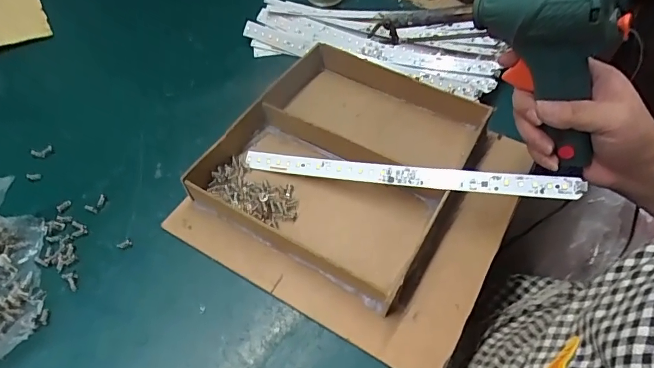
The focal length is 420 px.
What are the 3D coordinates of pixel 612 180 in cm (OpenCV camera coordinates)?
(23.5, -0.3, 34.8)

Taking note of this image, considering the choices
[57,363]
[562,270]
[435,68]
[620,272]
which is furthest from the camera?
[562,270]

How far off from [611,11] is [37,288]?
47.0 centimetres

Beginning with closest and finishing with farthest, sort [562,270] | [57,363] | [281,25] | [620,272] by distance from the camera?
[620,272]
[57,363]
[281,25]
[562,270]

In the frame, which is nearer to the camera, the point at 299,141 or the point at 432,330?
the point at 432,330

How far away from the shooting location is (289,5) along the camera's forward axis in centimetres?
55.8

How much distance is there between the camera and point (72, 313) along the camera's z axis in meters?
0.333

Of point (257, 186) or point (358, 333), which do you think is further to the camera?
point (257, 186)

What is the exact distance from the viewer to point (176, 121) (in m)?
0.443

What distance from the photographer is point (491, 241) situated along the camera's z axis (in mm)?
357

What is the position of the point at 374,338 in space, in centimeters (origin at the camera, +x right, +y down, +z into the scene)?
(3.5, 11.5, 31.5)

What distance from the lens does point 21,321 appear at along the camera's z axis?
1.064 ft

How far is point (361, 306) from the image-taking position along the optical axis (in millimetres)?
329

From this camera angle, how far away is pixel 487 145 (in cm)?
42.7

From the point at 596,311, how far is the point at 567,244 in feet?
1.892

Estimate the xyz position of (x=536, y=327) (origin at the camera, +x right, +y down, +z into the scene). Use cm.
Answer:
(18.0, 12.3, 36.5)

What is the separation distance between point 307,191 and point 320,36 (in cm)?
22.7

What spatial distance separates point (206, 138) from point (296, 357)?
23.8cm

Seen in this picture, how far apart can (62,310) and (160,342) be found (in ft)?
0.287

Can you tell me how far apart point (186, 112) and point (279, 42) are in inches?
6.09

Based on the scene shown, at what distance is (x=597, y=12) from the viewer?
0.273m

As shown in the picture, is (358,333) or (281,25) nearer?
(358,333)

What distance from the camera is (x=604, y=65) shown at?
1.073ft
